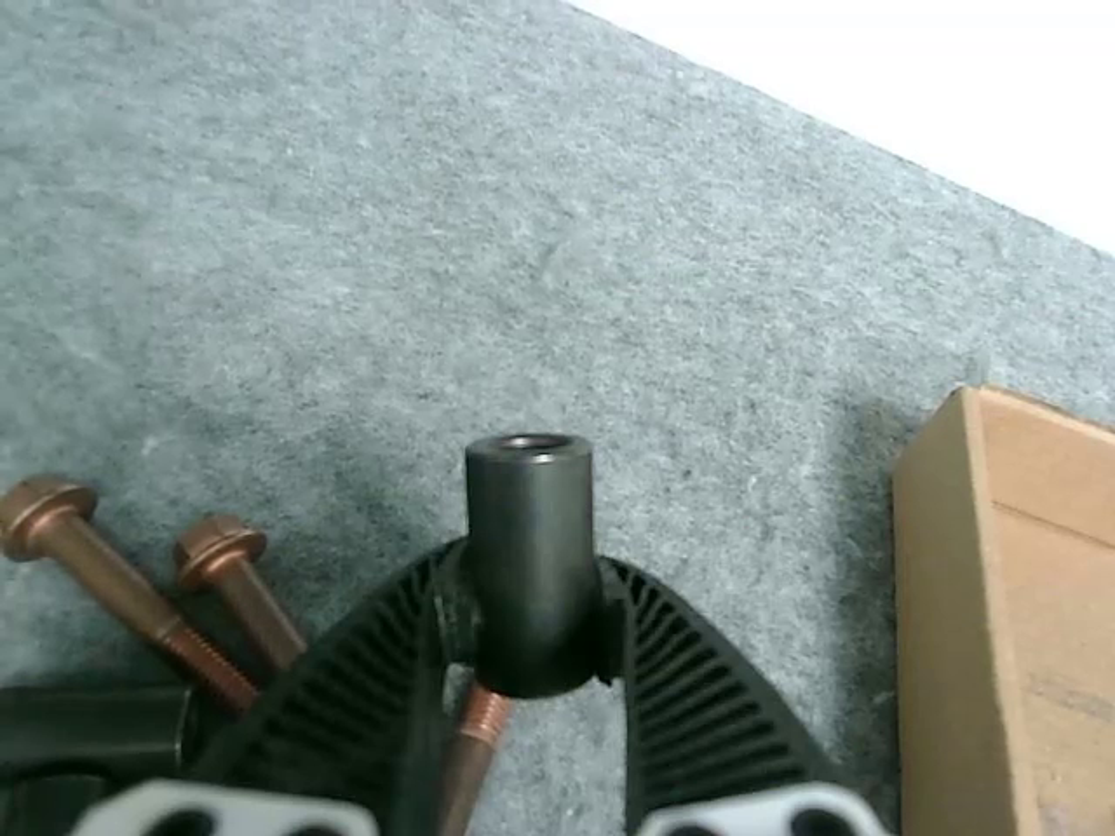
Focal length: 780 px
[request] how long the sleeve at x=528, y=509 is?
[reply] My estimate is 3.9 cm.
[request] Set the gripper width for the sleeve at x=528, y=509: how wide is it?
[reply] I'd say 1.9 cm.
